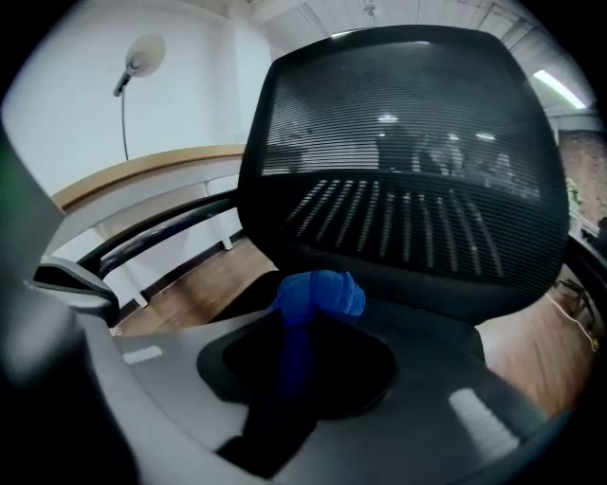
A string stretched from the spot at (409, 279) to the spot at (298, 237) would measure 18 cm.
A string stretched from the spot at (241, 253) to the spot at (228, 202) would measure 116 cm.
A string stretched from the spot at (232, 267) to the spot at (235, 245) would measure 36 cm.
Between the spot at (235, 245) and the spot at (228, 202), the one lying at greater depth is the spot at (235, 245).
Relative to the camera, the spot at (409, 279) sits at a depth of 17 cm.
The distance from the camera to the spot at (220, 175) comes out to 32 cm.
